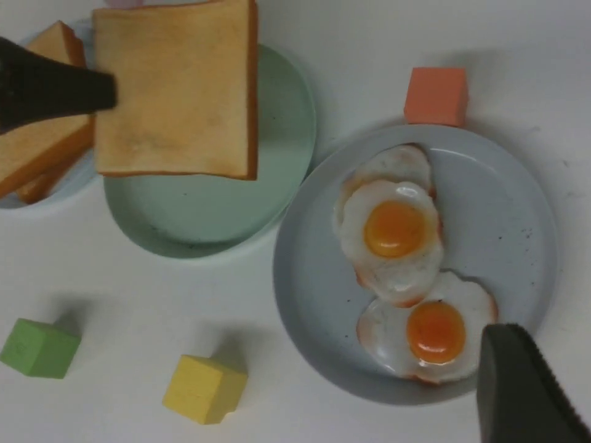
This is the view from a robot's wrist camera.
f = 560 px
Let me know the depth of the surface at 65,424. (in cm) 44.2 centimeters.
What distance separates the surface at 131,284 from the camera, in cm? 45.9 centimeters.
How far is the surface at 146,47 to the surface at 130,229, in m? 0.144 meters.
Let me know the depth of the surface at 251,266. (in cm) 42.2 centimeters.
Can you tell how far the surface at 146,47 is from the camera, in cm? 38.8 centimeters.
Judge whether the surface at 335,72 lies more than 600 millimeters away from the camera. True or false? False.
